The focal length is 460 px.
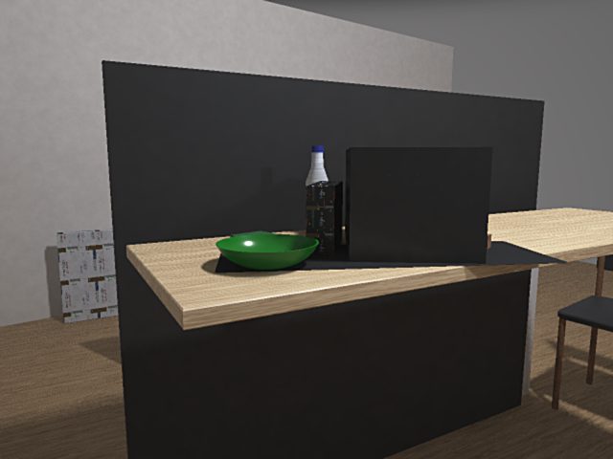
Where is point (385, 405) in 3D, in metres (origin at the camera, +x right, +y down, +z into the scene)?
(0.296, 0.662, 1.735)

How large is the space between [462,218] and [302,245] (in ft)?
1.022

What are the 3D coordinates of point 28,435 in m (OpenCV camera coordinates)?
(-1.149, 0.852, 1.912)

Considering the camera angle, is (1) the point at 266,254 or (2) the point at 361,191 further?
(2) the point at 361,191

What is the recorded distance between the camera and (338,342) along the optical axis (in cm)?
158.9

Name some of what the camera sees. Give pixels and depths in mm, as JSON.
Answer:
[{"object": "bowl", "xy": [267, 246], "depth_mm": 952}, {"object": "box", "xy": [325, 215], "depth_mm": 943}]

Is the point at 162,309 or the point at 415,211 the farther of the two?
the point at 162,309

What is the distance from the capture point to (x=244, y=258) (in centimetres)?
79.4

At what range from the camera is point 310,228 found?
951 mm

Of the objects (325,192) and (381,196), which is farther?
(325,192)

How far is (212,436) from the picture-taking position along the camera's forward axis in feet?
4.613

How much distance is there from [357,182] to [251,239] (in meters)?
0.250

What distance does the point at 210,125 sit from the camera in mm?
1275

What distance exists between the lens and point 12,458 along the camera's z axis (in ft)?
5.796

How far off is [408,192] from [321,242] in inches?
8.05

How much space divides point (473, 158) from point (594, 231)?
25.42 inches

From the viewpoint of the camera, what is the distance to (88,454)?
5.871 feet

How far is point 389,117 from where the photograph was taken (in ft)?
5.126
